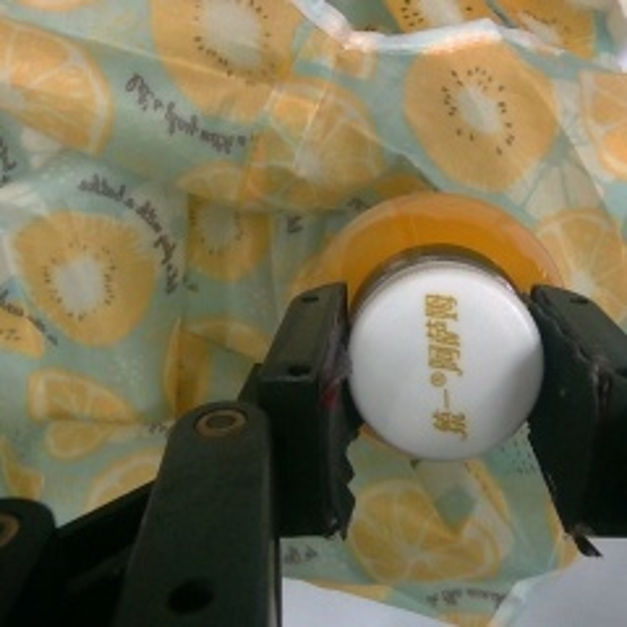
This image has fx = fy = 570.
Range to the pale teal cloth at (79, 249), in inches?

7.1 inches, roughly.

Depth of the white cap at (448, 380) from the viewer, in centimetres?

Depth: 9.2 centimetres.

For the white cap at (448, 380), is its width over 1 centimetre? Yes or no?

Yes.

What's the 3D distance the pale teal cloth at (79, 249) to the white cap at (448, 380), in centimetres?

It's about 14.4 centimetres.

